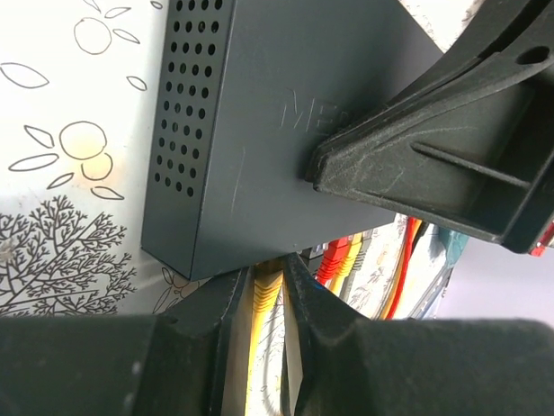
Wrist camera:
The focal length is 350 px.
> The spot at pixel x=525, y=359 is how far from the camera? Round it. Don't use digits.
three centimetres
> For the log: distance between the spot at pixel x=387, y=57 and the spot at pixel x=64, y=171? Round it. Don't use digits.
twelve centimetres
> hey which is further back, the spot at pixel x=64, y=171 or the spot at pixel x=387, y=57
the spot at pixel x=387, y=57
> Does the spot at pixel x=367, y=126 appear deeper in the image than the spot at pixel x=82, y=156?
yes
